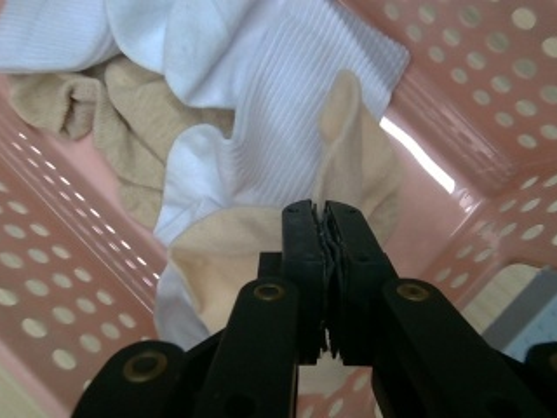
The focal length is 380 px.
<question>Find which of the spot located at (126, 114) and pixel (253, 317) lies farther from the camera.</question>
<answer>The spot located at (126, 114) is deeper.</answer>
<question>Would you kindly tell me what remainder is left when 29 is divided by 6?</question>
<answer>The remainder is 5.</answer>
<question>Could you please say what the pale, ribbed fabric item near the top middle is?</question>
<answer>It is a white sock.</answer>
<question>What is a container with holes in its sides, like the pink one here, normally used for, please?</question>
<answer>Holding laundry</answer>
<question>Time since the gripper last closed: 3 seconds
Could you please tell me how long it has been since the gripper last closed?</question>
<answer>3 seconds</answer>
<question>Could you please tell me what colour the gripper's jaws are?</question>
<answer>Black</answer>
